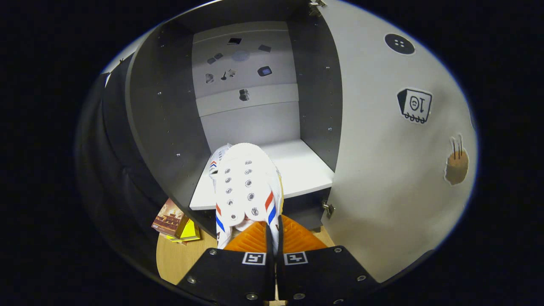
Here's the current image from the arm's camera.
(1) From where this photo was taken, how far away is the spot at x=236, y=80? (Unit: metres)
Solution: 0.357 metres
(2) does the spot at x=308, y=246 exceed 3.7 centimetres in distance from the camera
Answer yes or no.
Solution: yes
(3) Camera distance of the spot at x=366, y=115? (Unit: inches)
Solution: 6.0 inches
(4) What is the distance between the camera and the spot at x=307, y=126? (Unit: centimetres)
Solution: 41.2 centimetres
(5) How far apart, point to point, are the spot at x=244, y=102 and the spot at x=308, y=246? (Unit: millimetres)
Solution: 442 millimetres
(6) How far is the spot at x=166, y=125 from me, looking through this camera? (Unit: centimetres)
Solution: 20.4 centimetres
